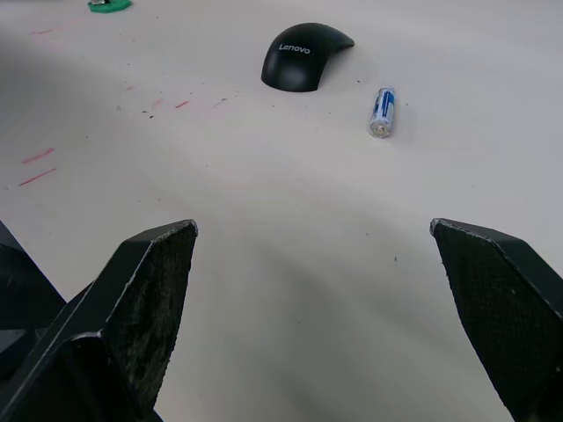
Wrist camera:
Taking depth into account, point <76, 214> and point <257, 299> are 11.4cm apart.
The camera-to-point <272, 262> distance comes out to 15.5cm.
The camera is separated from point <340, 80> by 27.2cm.
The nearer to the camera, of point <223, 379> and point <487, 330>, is point <487, 330>.
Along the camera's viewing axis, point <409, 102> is 24.6cm out.
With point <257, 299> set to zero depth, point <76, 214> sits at 4.3cm.
